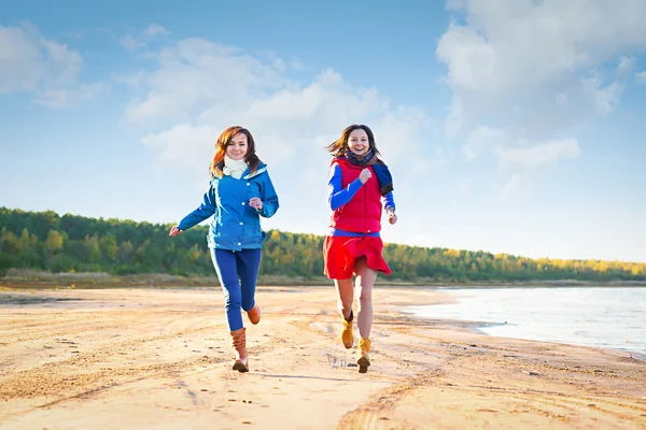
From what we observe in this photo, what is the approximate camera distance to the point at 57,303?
15.3 meters

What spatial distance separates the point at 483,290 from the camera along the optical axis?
41562mm

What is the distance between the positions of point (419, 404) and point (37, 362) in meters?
3.77

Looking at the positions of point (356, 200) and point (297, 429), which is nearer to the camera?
point (297, 429)

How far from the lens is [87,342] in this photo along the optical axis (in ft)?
24.5

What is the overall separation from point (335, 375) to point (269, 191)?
1.95 meters

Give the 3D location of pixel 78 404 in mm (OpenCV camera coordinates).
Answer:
(-1664, 1291, 4117)

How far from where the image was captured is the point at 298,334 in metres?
9.19

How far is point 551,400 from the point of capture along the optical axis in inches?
184

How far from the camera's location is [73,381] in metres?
4.95

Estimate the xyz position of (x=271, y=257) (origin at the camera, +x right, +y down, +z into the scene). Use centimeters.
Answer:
(-397, 330, 4706)

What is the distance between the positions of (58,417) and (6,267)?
30539 mm

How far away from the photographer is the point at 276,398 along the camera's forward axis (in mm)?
4539

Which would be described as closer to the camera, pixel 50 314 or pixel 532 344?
pixel 532 344

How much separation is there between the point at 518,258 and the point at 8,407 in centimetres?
7575

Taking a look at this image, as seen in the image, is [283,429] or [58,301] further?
[58,301]

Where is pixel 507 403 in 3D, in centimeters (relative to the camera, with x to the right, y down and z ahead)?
(136, 139, 445)

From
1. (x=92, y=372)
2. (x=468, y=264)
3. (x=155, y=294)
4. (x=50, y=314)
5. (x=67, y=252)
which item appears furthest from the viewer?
(x=468, y=264)

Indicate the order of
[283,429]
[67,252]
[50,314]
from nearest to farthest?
[283,429]
[50,314]
[67,252]

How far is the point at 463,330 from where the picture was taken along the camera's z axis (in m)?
11.7

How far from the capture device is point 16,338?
7.57 m

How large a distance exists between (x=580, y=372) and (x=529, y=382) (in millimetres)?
1285

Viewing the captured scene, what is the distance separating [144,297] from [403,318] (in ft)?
32.6
